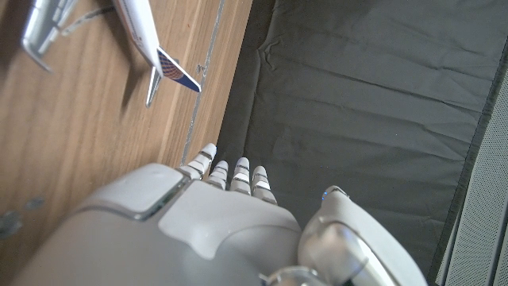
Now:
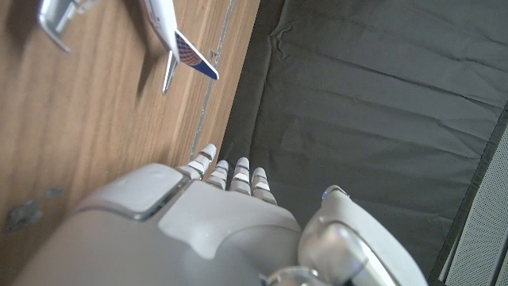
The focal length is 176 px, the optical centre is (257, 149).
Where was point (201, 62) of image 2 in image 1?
[183, 76]
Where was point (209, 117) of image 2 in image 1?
[199, 128]
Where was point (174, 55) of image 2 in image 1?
[157, 70]
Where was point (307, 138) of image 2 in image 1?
[298, 146]
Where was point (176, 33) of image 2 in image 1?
[158, 50]
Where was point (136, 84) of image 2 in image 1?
[121, 98]
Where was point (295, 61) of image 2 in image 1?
[284, 73]
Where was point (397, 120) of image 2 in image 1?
[383, 126]
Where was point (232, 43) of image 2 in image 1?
[220, 57]
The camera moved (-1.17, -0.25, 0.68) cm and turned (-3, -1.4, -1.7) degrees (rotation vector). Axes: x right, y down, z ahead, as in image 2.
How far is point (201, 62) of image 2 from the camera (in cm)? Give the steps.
In image 1: (183, 76)
Lens distortion: small, but non-square pixels can throw off triangulation
Depth ≈ 13.0 cm
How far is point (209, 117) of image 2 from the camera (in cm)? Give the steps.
In image 1: (199, 128)
Lens distortion: small
With the camera's turn undone = (199, 128) rotated by (3, 1.4, 1.7) degrees = (204, 117)
Parallax in x = 204 - 209 = -5 px, too small to triangulate
Depth ≈ 33.4 cm
